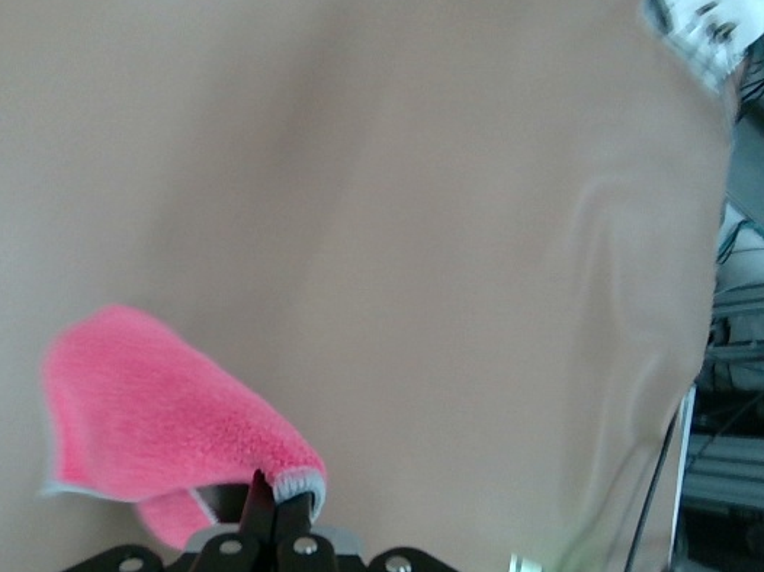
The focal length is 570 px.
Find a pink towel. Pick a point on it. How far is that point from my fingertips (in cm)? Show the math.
Where the fingertips would meet: at (281, 502), depth ~ 16.4 cm
Pink towel: at (156, 424), depth ~ 19.5 cm
Ahead = object depth - fingertip depth = 19.5 - 16.4 = 3.1 cm
Right of the fingertips ~ -4.5 cm
Down from the fingertips ~ -1.5 cm
Distance = sqrt(ahead**2 + right**2 + down**2) = sqrt(3.1**2 + (-4.5)**2 + (-1.5)**2) = 5.7 cm
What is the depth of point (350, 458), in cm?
51.9
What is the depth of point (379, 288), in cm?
56.5
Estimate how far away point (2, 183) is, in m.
0.42
